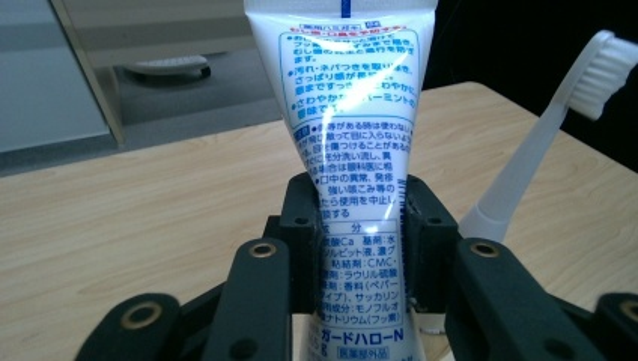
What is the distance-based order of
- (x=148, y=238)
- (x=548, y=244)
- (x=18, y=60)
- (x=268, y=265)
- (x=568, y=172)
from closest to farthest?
1. (x=268, y=265)
2. (x=148, y=238)
3. (x=548, y=244)
4. (x=568, y=172)
5. (x=18, y=60)

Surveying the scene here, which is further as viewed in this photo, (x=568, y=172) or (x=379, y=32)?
(x=568, y=172)

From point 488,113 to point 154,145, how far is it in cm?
120.0

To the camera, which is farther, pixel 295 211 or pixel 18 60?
pixel 18 60

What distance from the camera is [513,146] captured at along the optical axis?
0.460 m

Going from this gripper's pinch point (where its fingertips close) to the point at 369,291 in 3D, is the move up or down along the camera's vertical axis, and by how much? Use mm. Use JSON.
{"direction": "down", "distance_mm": 21}

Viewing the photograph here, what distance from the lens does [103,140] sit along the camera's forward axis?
123.3cm

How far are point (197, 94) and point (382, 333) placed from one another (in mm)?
1695

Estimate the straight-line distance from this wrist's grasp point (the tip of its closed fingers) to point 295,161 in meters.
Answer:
0.296

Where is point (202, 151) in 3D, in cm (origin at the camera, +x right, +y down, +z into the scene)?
(-14.6, -3.7, 40.7)

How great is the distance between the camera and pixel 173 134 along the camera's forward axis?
52.87 inches

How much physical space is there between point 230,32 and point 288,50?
1297mm

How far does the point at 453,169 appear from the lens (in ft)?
1.360

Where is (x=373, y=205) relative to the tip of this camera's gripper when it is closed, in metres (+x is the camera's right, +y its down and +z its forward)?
(0.005, -0.001, -0.026)

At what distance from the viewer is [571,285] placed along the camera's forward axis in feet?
0.986

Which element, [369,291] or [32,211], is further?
[32,211]

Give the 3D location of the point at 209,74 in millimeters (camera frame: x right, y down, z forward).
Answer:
(-585, -569, 1742)

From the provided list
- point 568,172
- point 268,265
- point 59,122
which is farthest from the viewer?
point 59,122

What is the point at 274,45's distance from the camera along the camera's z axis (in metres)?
0.094

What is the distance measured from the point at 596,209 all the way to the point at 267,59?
1.454ft

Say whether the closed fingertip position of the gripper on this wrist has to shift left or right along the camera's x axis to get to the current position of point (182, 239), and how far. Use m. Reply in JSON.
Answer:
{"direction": "left", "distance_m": 0.139}

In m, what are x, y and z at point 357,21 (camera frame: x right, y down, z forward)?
(0.011, -0.046, 0.093)

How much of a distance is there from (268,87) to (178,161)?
1375 mm

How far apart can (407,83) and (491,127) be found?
0.470 metres

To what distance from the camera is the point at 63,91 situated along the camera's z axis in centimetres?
107.1

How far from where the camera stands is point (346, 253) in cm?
8.5

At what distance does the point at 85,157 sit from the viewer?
3.883ft
